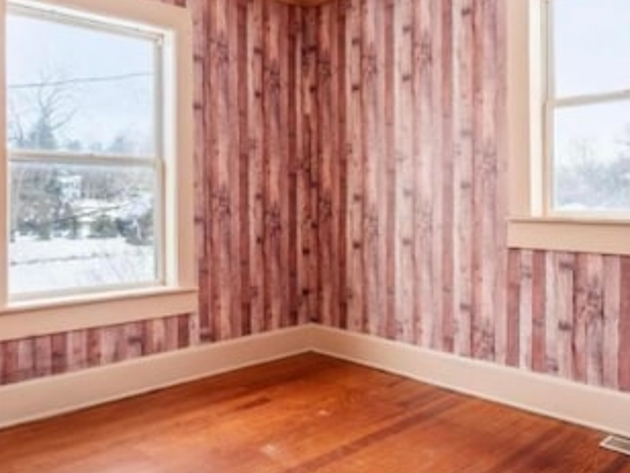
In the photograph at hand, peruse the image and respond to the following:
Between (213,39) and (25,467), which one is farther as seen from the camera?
(213,39)

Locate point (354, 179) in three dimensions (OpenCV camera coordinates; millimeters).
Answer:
(292, -412, 4315)

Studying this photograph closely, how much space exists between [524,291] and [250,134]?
2.11m

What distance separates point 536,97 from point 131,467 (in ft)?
8.84

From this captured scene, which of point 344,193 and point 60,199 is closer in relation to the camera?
point 60,199

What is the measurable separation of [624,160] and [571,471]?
1.50m

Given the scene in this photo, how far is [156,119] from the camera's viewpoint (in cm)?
387

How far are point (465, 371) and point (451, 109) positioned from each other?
5.14 feet

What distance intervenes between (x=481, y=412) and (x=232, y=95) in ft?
8.30

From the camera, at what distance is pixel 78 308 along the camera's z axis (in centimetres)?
351

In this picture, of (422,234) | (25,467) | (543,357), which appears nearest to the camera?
(25,467)

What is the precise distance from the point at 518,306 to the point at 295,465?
4.99 ft

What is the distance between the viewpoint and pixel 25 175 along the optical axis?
3.38 m

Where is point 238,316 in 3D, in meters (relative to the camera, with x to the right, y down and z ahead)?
(-0.51, 0.54, 4.26)

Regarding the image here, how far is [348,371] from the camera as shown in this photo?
409cm

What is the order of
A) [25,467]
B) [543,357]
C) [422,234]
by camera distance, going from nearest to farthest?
[25,467] → [543,357] → [422,234]

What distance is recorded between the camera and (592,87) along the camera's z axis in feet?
10.1

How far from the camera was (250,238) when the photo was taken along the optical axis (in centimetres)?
431

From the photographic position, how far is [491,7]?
3.37 m

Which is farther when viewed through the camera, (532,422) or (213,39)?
(213,39)

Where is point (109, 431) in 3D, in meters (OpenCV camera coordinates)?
(-1.01, 0.96, 3.16)

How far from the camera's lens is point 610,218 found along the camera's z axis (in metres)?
2.96

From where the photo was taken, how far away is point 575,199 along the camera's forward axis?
3.18 metres
